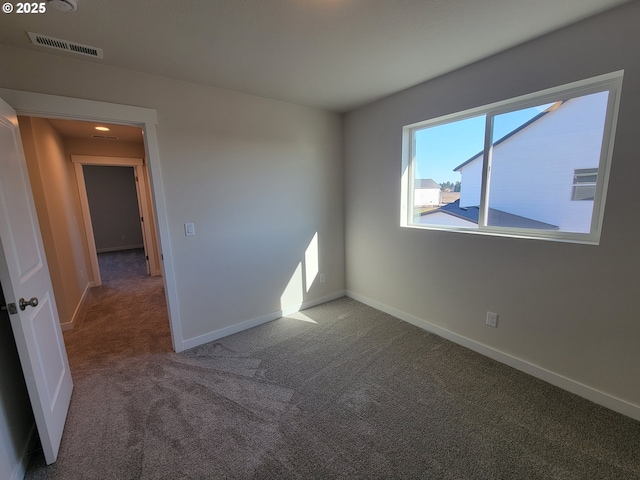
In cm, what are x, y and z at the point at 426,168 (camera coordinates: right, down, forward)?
(112, -75, 288)

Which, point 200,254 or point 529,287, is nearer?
point 529,287

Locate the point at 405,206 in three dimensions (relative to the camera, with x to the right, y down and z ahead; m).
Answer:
(0.95, -0.37, 3.04)

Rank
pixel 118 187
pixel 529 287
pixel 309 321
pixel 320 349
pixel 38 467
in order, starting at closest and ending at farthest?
pixel 38 467 → pixel 529 287 → pixel 320 349 → pixel 309 321 → pixel 118 187

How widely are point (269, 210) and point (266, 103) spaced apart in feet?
3.67

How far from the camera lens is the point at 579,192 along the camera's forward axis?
6.24 feet

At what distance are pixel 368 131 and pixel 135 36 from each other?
2301mm

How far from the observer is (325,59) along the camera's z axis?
2.08 meters

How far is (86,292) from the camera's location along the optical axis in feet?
14.0

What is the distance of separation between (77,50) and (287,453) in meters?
2.91

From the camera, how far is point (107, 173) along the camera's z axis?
7.52 m

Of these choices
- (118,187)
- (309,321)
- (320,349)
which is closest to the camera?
(320,349)

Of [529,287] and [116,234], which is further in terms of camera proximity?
[116,234]

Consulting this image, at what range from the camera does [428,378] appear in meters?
2.16

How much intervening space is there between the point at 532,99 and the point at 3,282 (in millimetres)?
3486

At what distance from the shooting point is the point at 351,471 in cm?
145

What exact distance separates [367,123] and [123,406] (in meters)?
3.47

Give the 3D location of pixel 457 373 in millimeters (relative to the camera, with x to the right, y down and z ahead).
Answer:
(1112, 1080, 2215)

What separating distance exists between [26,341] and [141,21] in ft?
6.16

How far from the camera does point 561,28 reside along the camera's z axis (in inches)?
70.0

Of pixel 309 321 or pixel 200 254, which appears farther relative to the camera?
pixel 309 321

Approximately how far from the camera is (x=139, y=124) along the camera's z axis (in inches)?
89.9

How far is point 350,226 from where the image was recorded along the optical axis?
146 inches
